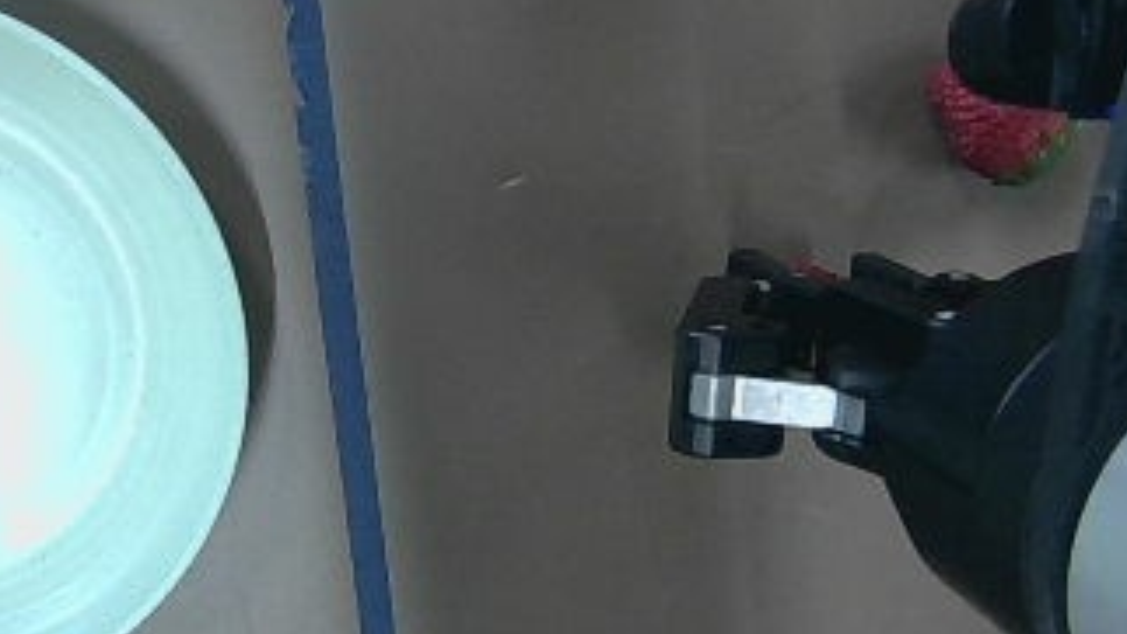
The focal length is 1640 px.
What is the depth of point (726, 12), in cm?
43.1
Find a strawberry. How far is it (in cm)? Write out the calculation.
Position in the image: (1006, 141)
Opposite edges: (931, 106), (1056, 159)
Apparent size = sqrt((1056 - 931)^2 + (159 - 106)^2) = 136 px
True size: about 3.4 cm
Depth = focal length * true size / apparent size = 1640 * 3.4 / 136 = 41.0 cm
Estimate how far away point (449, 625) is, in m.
0.471
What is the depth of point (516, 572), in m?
0.468
